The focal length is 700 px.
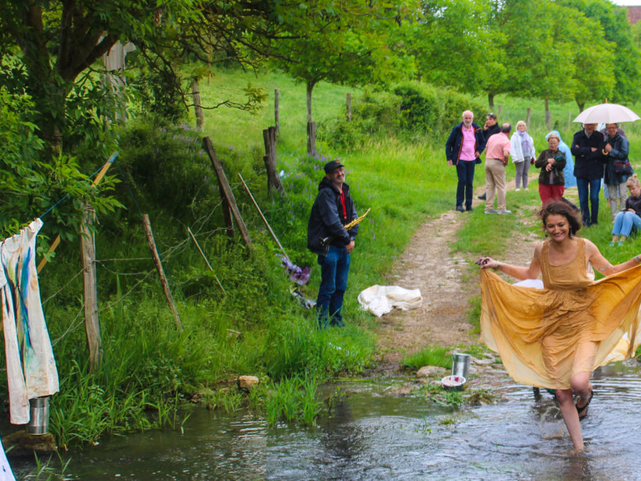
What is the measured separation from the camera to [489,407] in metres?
6.65

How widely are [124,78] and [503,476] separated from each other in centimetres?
782

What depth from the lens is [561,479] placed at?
5.00 metres

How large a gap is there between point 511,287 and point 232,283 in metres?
3.97

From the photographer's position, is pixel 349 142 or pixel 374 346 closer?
pixel 374 346

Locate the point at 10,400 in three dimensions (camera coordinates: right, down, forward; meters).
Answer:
(-2.26, 1.17, 5.07)

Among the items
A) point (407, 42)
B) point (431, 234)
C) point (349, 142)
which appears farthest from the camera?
point (407, 42)

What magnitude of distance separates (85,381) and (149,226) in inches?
71.7

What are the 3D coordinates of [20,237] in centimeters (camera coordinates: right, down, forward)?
(-222, -2, 514)

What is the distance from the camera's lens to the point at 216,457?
18.6 feet

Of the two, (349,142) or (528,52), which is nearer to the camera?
(349,142)

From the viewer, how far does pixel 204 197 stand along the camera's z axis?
11332 mm

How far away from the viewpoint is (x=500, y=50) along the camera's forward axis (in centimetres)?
3139

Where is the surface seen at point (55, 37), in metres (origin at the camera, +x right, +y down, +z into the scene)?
(-3.70, -2.83, 9.70)

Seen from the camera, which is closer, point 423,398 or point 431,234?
point 423,398

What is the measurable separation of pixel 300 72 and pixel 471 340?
8093mm

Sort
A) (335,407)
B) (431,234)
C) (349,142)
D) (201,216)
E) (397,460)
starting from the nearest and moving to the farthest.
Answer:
(397,460) → (335,407) → (201,216) → (431,234) → (349,142)

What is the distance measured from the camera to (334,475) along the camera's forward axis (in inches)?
206

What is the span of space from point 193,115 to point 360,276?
10341mm

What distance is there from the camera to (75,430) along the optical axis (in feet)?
19.9

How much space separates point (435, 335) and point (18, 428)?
5.05 m

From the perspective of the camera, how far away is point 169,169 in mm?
11689

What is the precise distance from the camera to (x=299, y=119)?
86.8ft
